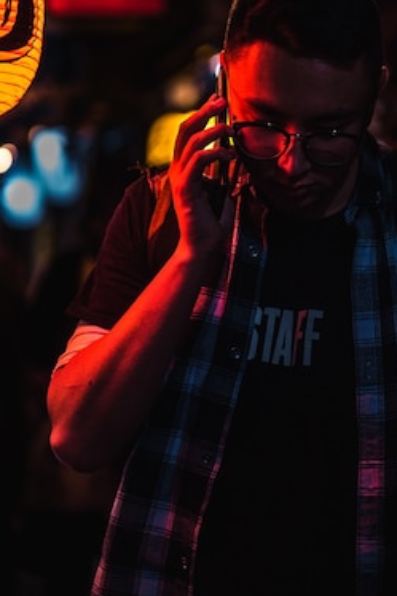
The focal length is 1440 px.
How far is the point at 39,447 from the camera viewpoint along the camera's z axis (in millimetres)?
8283

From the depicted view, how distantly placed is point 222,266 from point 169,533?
0.74 m

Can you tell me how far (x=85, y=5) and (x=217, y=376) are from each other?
11830 mm

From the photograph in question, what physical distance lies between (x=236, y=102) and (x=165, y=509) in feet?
3.68

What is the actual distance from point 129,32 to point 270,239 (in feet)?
47.1

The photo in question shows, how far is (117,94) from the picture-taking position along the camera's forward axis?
59.1 ft

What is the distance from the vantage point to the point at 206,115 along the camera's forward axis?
3882mm

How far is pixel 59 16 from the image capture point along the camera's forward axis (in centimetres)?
1556

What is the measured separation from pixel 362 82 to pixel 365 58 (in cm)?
7

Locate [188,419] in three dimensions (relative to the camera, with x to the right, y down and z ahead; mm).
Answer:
(-26, 329, 3916)

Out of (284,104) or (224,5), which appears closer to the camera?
(284,104)

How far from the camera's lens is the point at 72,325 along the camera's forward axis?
695cm

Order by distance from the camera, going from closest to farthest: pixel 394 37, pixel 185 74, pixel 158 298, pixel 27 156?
pixel 158 298
pixel 394 37
pixel 185 74
pixel 27 156

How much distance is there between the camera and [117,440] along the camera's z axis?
3.84 m

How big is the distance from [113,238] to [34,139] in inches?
627

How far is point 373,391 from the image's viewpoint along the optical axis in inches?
152

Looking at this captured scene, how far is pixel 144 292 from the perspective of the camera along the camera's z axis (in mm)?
3805

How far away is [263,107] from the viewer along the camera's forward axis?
3.87 m

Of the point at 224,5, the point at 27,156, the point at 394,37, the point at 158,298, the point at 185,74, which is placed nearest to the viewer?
the point at 158,298

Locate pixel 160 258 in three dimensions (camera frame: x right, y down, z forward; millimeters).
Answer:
(-106, -108, 3998)

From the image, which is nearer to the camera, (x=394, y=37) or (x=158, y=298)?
(x=158, y=298)

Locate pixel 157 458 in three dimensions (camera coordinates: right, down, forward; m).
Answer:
(-0.11, 0.43, 3.94)

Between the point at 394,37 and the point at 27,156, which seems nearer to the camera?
the point at 394,37
